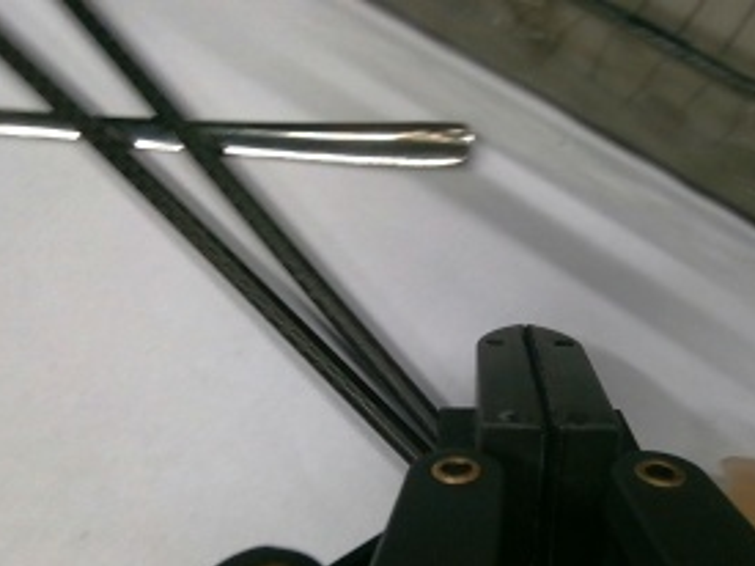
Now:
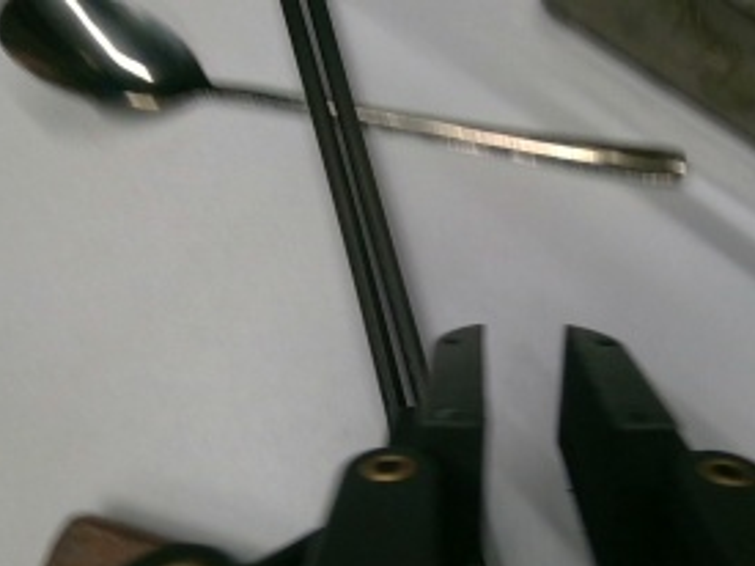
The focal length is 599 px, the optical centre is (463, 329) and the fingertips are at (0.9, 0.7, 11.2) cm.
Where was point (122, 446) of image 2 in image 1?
out of view
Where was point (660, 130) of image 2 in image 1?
[445, 98]
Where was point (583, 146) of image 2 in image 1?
[357, 131]
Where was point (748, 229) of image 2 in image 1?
[553, 208]
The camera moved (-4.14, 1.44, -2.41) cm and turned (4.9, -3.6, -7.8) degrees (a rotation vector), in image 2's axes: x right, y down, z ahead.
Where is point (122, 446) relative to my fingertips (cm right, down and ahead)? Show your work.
In image 1: out of view, so can't triangulate
Estimated depth ≈ 13.2 cm
Right of the camera = (x - centre x) · depth / focal length = (122 - 463) · 13.2 / 599 = -7.5 cm
Down from the camera = (y - centre y) · depth / focal length = (446 - 329) · 13.2 / 599 = 2.6 cm
From the fingertips = (right, down, depth) - fingertips = (-7.5, 2.6, 13.2) - (0.9, 0.7, 11.2) = (-8.4, 1.9, 2.0) cm
Between the fingers? no
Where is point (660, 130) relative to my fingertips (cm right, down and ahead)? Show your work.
In image 1: (445, 98)
Lens distortion: small
With the camera's turn undone = (445, 98) rotated by (-4.9, 3.6, 7.8) degrees = (510, 157)
Shift in x = 510 - 660 = -150 px
Pixels from centre = 510 - 463 = 47 px
Depth = (focal length · move right - pixels from centre · move ahead) / shift = (599 · (-4.14) - 47 · (-2.41)) / (-150) = (-2479.86 - (-113.27)) / (-150) = -2366.59 / (-150) = 15.8 cm
Right of the camera = (x - centre x) · depth / focal length = (660 - 463) · 15.8 / 599 = 5.2 cm
Down from the camera = (y - centre y) · depth / focal length = (130 - 329) · 15.8 / 599 = -5.2 cm
From the fingertips = (right, down, depth) - fingertips = (5.2, -5.2, 15.8) - (0.9, 0.7, 11.2) = (4.3, -5.9, 4.6) cm
Between the fingers? no
